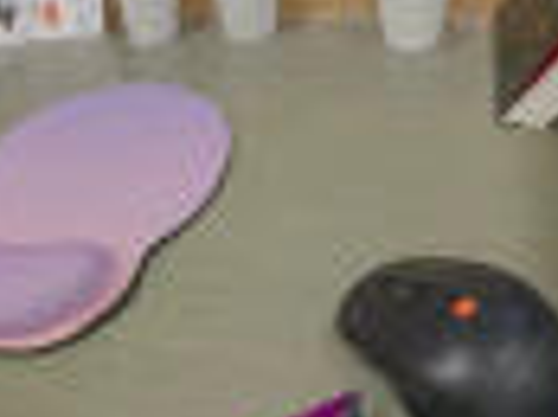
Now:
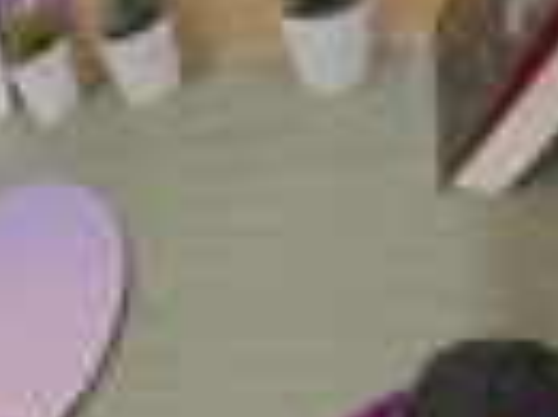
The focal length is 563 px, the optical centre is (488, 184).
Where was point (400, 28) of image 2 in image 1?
[468, 14]
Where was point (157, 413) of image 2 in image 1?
[250, 242]
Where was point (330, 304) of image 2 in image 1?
[406, 182]
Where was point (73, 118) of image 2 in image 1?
[168, 47]
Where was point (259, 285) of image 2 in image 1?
[348, 165]
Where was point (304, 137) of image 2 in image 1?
[386, 78]
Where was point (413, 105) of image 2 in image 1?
[475, 68]
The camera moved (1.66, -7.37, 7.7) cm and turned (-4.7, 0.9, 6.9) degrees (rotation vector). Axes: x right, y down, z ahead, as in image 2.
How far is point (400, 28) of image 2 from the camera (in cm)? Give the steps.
Match in image 1: (468, 14)
Lens distortion: small
With the camera's turn undone = (468, 14) rotated by (4.7, -0.9, -6.9) degrees = (435, -34)
Shift in y = -34 − 28 = -62 px
Pixels from centre = -34 − 184 = -218 px
Depth = (focal length × move down − pixels from centre × move ahead) / shift = (563 × (-7.37) − (-218) × 7.7) / (-62) = (-4149.31 − (-1678.6)) / (-62) = -2470.71 / (-62) = 39.9 cm
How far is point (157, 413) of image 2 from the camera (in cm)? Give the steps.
Match in image 1: (250, 242)
Lens distortion: too large to triangulate
Depth by eye ≈ 19.1 cm
